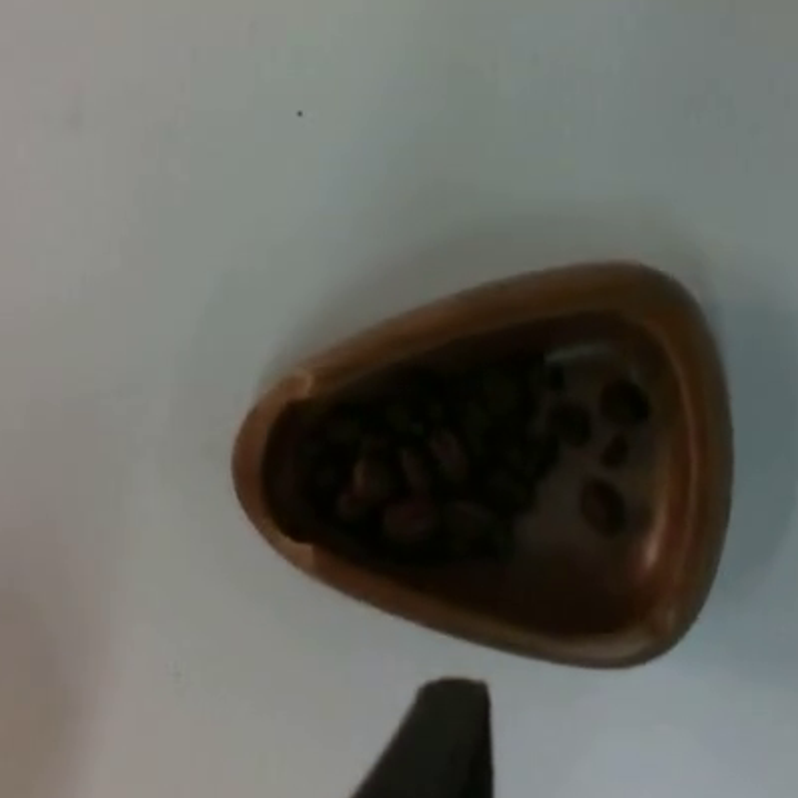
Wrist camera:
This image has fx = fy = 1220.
Could you tell me the width of the cup at (674, 522)? Answer: 6.8cm
Give the true size of the cup at (674, 522) along its longest axis. Answer: 9.7cm
